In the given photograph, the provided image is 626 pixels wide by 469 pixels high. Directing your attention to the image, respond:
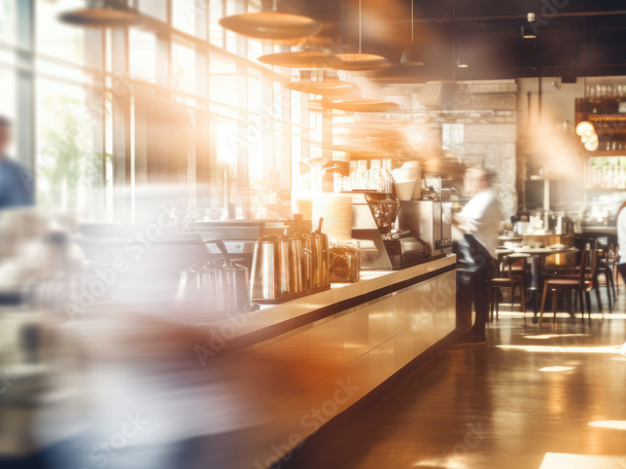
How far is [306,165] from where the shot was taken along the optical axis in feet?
21.3

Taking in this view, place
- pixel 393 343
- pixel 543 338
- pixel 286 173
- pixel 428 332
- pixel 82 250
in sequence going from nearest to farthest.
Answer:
pixel 82 250 → pixel 393 343 → pixel 428 332 → pixel 543 338 → pixel 286 173

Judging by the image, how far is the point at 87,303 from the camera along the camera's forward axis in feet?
8.15

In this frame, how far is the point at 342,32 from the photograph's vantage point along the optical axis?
312 inches

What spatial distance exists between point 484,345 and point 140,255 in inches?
204

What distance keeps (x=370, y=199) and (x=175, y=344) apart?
3.27m

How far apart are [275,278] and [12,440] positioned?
1852 mm

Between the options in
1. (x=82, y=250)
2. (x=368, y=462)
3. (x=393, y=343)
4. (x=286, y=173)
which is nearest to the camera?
(x=82, y=250)

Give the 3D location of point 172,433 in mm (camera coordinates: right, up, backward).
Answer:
(-462, -656, -2580)

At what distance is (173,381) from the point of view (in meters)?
2.62

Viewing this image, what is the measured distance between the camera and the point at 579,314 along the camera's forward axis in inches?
391

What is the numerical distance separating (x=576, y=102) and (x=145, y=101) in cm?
959

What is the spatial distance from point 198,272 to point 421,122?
1163 cm

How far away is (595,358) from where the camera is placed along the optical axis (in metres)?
6.73

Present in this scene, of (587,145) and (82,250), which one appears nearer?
(82,250)

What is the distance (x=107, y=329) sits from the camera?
2.41 m

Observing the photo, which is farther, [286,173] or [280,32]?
[286,173]

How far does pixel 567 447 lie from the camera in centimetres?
404

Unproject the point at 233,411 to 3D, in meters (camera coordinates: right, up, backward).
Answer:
(-0.30, -0.67, -2.96)

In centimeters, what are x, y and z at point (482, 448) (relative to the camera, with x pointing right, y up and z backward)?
(89, -112, -403)

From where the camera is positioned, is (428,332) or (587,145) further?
(587,145)

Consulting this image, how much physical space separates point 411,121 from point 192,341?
11.8 meters

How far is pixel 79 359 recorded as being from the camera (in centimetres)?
226
